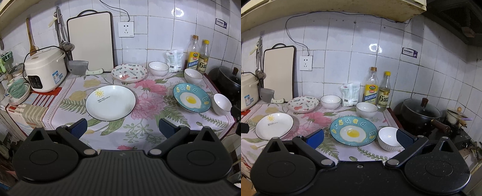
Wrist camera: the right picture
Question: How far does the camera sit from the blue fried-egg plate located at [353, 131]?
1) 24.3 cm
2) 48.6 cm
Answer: 2

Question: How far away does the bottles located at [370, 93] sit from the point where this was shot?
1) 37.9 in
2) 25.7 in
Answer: 2

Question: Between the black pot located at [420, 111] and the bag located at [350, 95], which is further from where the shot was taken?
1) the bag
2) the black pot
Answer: 1

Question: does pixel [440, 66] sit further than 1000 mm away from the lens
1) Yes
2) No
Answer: 2

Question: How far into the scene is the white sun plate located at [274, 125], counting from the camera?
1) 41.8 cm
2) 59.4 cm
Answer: 1

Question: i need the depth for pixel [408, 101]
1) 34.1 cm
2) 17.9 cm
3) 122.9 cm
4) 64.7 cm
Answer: 4

